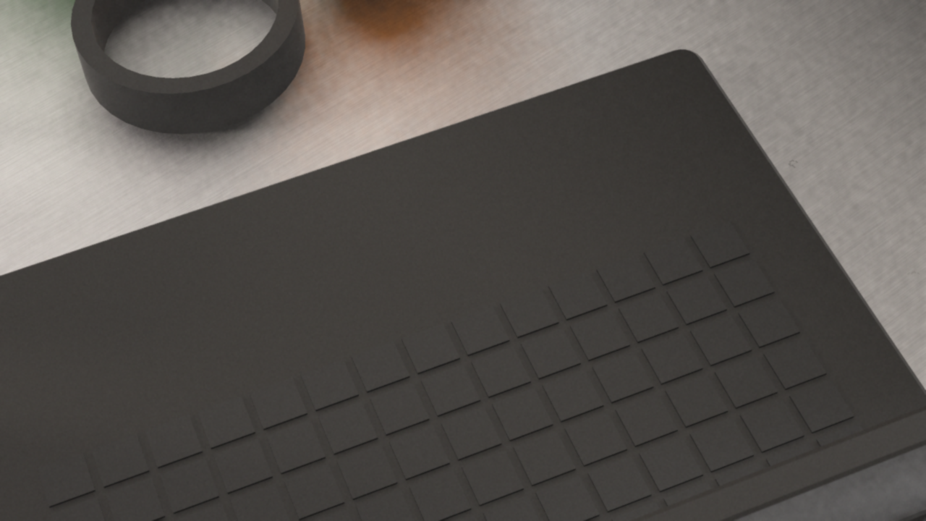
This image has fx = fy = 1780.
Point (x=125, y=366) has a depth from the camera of 63 cm.
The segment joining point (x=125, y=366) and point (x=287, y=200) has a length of 9 cm.
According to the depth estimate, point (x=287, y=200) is 68 cm from the camera.
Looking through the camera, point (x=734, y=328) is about 63 cm away.
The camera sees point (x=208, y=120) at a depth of 71 cm.
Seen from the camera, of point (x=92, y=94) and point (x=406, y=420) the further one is point (x=92, y=94).
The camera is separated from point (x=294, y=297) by 65 cm.
